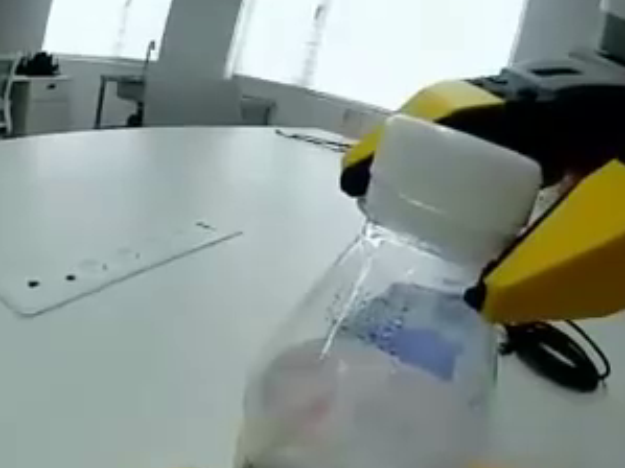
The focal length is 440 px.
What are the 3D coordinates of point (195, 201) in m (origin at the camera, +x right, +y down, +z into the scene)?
(-0.159, -0.046, 0.585)

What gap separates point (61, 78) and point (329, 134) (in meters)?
2.260

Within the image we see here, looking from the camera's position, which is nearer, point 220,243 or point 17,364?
point 17,364

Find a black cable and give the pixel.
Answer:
(559, 352)

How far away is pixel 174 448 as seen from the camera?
0.643 ft

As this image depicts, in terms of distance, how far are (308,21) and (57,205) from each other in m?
2.518

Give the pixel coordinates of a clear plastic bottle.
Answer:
(362, 389)

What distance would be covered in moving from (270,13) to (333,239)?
2591 millimetres

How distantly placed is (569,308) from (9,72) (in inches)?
134.18

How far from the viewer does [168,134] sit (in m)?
1.055

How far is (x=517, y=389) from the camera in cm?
31.9

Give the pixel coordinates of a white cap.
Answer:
(444, 178)

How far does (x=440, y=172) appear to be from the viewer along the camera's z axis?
2.79 inches

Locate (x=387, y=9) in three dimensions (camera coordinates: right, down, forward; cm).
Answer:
(43.3, -136.0, 237.9)

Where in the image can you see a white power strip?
(120, 264)

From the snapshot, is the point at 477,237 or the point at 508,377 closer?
the point at 477,237

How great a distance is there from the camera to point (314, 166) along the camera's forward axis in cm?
105.2

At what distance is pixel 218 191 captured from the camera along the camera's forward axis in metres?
0.654

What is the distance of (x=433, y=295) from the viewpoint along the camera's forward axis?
0.242ft

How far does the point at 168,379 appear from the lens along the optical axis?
0.806 ft

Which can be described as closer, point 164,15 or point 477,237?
point 477,237
